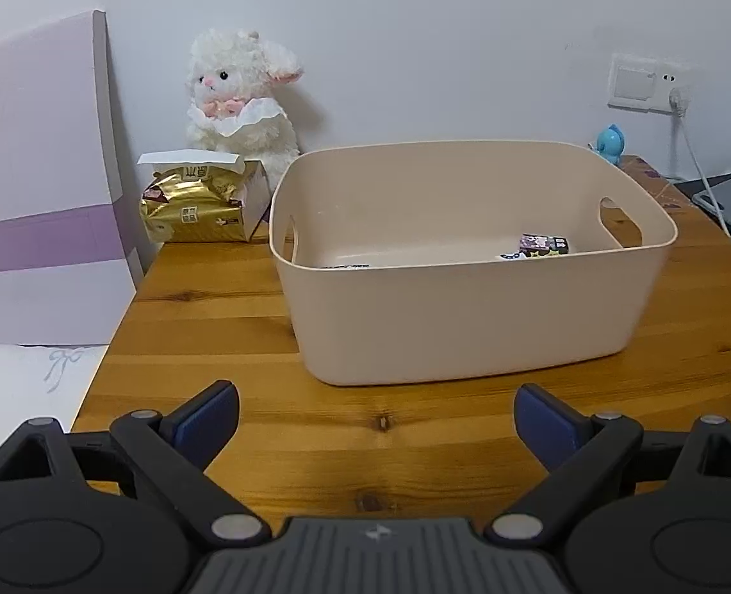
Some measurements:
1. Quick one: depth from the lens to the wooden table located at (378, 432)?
32.2 cm
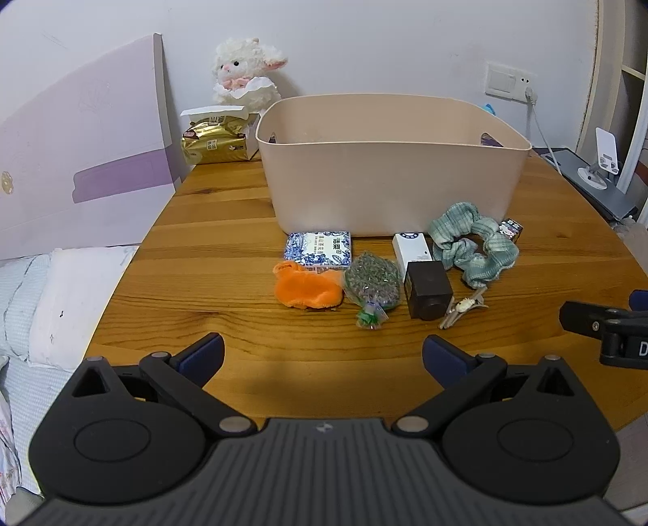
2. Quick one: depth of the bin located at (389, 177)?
26.7 cm
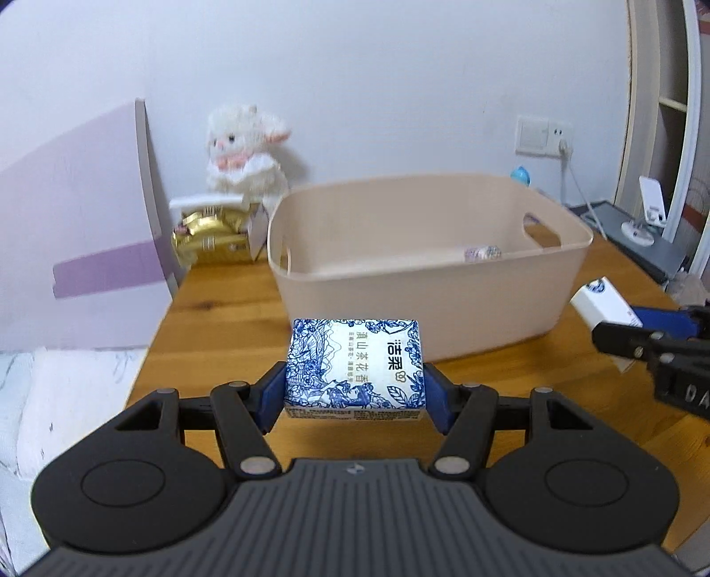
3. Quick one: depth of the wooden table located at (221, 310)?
38.6 cm
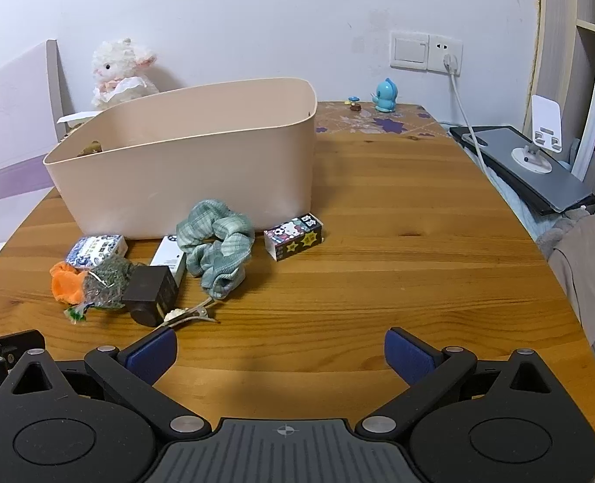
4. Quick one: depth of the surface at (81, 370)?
7.3 cm
